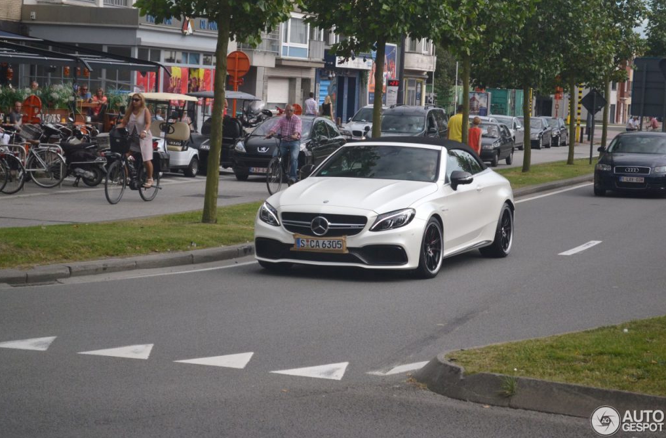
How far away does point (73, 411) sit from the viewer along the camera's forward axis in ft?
20.0

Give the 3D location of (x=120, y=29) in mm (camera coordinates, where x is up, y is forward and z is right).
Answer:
(6912, 39810, -7774)

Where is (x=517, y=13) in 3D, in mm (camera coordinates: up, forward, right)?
(4867, 25801, 4370)

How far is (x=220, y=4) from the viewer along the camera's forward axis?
15430mm

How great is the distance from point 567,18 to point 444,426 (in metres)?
26.8

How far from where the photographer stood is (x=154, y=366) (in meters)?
7.30

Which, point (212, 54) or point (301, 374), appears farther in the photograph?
point (212, 54)

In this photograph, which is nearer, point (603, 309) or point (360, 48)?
point (603, 309)

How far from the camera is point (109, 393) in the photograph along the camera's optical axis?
6.53 meters

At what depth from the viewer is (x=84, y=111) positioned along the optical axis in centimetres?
2972

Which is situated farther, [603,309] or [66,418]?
[603,309]

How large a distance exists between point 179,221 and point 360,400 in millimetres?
9367

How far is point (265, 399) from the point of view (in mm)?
6468

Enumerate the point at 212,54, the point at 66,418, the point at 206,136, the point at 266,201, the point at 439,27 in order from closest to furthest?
the point at 66,418 < the point at 266,201 < the point at 439,27 < the point at 206,136 < the point at 212,54

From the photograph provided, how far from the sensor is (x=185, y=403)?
20.7 feet

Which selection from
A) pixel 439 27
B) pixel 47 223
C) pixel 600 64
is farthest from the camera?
pixel 600 64

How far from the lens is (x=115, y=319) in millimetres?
8991

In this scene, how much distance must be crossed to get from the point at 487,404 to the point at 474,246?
266 inches

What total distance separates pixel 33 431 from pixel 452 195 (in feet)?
23.9

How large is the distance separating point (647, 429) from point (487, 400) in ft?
3.18

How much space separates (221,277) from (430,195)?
95.0 inches

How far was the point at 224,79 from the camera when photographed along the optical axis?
15.4 m

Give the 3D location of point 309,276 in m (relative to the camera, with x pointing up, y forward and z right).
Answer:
(-0.62, 11.77, -0.26)
